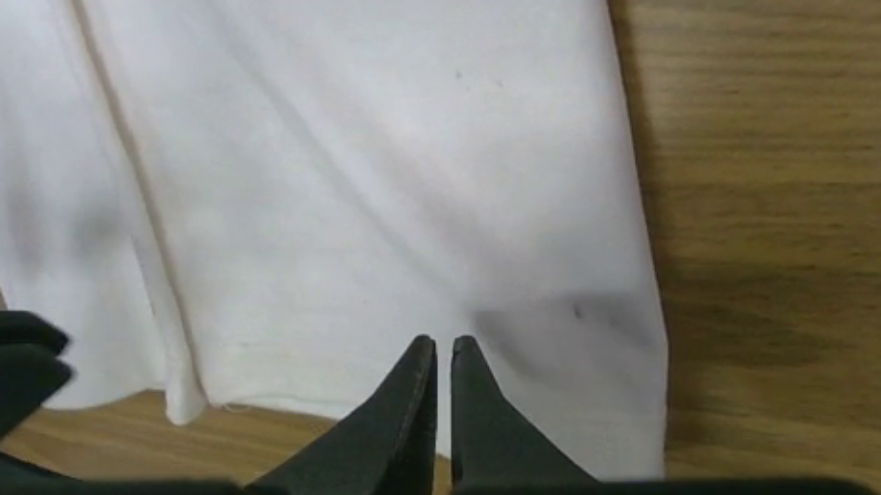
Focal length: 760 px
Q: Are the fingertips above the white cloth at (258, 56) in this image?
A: No
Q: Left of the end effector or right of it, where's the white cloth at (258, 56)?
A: Left
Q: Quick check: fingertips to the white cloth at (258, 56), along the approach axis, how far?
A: Roughly 6.4 centimeters
